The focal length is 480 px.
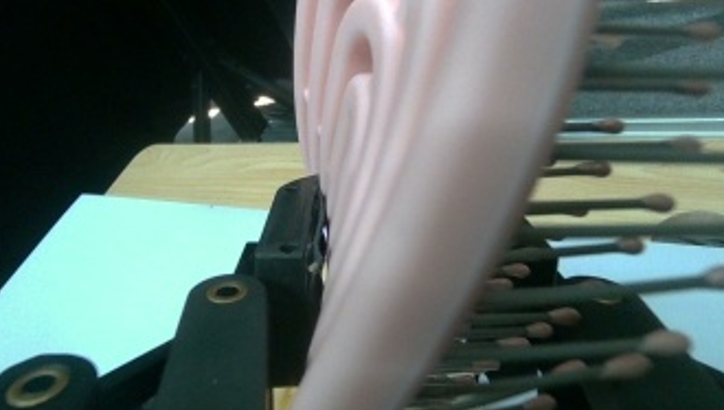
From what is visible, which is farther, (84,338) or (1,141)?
(1,141)

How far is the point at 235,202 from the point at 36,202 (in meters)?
0.83

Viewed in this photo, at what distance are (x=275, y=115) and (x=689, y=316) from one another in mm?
1499

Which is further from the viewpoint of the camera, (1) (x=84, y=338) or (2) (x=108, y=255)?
(2) (x=108, y=255)

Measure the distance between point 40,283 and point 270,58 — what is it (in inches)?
44.60

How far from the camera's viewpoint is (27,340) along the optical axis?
38.0cm

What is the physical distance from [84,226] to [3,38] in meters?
0.73

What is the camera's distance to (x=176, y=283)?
0.36m

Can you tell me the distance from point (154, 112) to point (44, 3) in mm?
374

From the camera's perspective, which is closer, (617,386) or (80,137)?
(617,386)

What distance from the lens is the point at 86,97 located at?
1.09m

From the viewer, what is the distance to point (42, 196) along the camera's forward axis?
101.7 centimetres

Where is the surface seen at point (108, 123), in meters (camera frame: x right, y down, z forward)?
(-0.636, -0.204, 1.156)

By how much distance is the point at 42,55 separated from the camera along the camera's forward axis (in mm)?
990

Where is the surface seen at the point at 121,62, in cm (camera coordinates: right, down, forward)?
(-61.2, -36.4, 117.2)

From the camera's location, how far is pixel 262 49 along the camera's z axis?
1.41 meters

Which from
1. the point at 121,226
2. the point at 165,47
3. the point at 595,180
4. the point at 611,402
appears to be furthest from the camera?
the point at 165,47

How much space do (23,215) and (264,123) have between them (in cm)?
79.9

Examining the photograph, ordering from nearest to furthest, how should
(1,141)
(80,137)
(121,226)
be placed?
(121,226)
(1,141)
(80,137)

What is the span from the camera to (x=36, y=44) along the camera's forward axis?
0.97 m

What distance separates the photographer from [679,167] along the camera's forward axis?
0.31 metres

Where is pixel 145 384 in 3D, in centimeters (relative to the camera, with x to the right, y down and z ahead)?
(-3.0, 2.5, 6.6)

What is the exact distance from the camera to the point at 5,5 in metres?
0.91
